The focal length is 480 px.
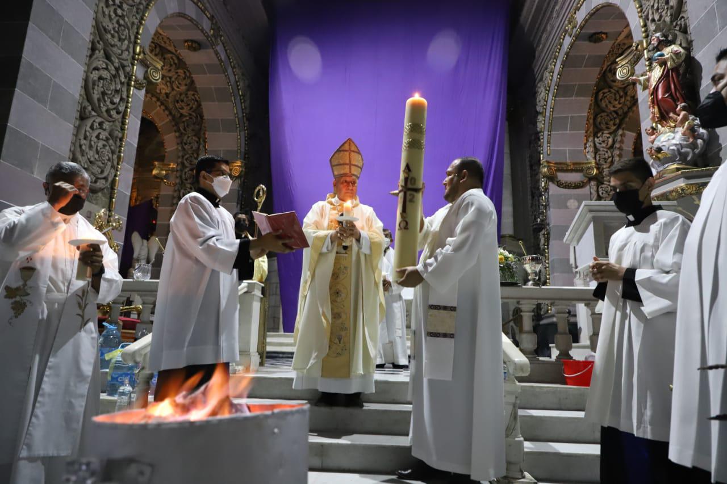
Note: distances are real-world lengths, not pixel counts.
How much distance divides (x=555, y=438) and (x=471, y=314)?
56.5 inches

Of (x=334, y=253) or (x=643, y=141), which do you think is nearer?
(x=334, y=253)

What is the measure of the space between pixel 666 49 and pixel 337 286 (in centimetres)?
401

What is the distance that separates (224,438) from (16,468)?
194 centimetres

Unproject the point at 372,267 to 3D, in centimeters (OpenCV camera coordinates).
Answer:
(8, 22, 410)

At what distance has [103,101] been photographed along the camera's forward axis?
223 inches

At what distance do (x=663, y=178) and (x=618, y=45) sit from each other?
5.48m

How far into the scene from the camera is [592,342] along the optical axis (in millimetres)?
4422

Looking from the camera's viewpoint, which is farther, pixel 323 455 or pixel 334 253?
pixel 334 253

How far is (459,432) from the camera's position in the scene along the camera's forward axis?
8.28 feet

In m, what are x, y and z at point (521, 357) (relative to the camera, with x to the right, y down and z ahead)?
(0.97, 0.71, 2.95)

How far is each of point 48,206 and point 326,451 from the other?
2223 millimetres

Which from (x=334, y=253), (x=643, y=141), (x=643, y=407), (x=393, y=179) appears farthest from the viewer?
(x=393, y=179)

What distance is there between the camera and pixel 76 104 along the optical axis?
17.0ft

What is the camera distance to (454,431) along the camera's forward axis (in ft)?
8.30

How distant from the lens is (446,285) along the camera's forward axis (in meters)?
2.62

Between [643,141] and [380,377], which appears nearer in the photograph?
[380,377]

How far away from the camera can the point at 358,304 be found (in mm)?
3934

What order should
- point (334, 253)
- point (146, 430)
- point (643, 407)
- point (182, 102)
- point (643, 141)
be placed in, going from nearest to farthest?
point (146, 430)
point (643, 407)
point (334, 253)
point (643, 141)
point (182, 102)

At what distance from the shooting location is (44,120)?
4.71 metres

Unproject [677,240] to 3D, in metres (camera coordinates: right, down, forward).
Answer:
(1.56, -0.01, 2.37)

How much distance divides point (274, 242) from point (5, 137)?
11.4 ft

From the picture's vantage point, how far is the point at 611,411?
241 centimetres
